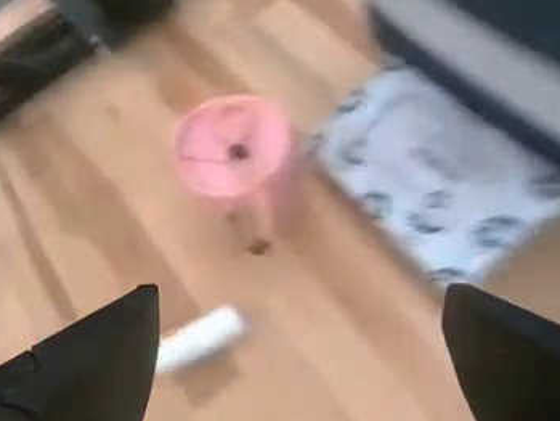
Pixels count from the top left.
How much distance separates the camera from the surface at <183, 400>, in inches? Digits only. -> 15.6
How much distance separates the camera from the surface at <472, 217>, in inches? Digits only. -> 14.3
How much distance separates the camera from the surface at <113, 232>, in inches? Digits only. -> 18.9
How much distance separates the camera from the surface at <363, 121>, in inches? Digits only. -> 16.8
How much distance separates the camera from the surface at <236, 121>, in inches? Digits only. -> 15.8
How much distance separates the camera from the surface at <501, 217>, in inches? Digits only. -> 14.0
